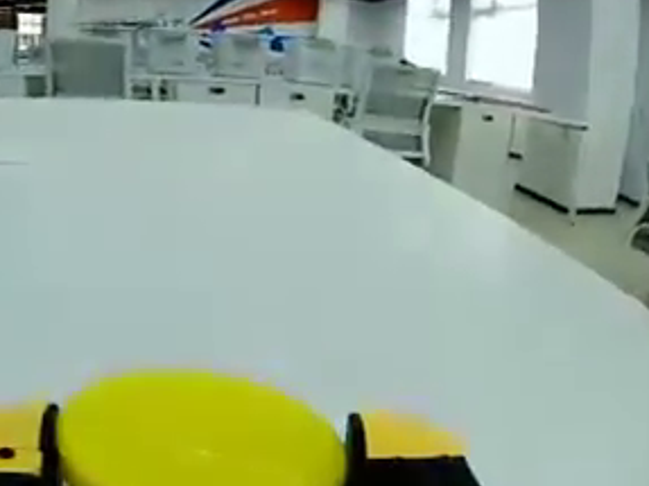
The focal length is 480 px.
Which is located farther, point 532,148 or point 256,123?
point 532,148

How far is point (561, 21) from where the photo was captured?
11.301 ft

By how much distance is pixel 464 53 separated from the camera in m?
5.212

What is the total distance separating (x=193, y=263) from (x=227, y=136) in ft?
1.306

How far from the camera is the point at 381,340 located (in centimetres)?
20.7

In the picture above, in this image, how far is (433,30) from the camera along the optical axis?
17.700ft

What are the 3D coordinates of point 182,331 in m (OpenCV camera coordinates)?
(-0.057, 0.037, 0.188)

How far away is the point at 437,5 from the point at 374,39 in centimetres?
102.0

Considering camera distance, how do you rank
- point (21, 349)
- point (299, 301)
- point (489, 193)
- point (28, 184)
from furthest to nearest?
point (489, 193)
point (28, 184)
point (299, 301)
point (21, 349)

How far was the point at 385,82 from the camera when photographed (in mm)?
2472

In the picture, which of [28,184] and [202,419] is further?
[28,184]

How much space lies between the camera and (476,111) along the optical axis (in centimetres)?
260.2

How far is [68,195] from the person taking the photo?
1.041 ft

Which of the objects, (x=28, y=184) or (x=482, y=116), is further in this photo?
(x=482, y=116)

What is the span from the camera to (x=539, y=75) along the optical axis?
3.836 metres

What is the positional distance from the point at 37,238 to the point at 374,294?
192 mm

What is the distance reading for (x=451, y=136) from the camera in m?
2.639

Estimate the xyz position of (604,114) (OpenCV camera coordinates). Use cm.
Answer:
(243.2, -94.1, 341.5)

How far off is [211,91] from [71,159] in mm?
1947

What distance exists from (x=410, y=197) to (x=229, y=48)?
2074mm

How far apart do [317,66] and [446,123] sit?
821mm

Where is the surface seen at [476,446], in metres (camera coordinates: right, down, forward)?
(0.055, 0.070, 0.149)

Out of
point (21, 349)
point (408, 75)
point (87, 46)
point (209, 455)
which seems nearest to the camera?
point (209, 455)
